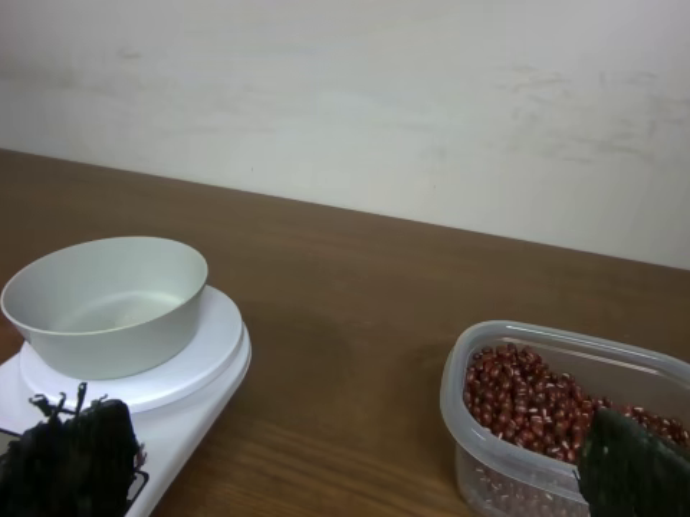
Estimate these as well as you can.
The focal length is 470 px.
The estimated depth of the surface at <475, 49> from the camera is 20 in.
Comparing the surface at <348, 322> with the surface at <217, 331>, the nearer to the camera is the surface at <217, 331>.
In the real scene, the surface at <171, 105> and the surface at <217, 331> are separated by 18 in, point to point.
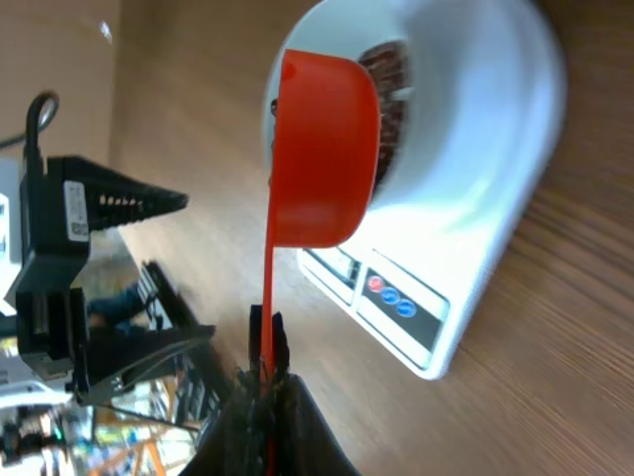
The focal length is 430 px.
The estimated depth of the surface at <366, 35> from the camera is 10 in.
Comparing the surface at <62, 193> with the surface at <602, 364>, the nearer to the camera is the surface at <62, 193>.
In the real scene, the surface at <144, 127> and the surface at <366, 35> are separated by 24 in, point to point.
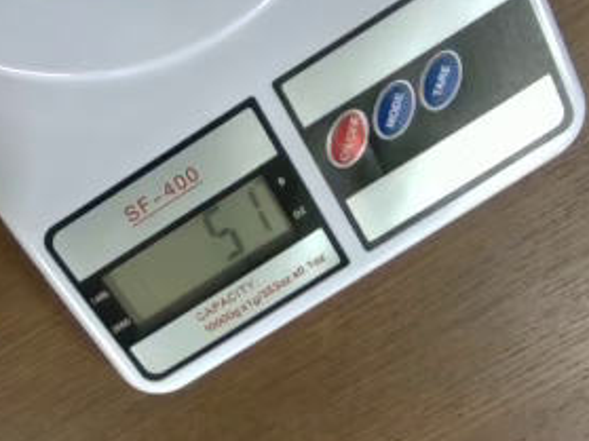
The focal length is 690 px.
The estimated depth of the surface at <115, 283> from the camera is 7 in.
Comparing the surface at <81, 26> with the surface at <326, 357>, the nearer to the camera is the surface at <81, 26>.
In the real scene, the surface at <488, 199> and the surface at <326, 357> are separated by 3 in, point to point.
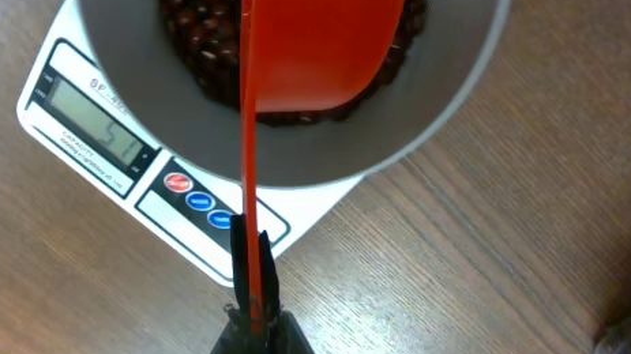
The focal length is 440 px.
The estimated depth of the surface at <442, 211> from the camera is 9 in.
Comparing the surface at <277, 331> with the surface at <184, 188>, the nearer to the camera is the surface at <277, 331>.
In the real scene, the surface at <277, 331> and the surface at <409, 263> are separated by 7 in, point to point.
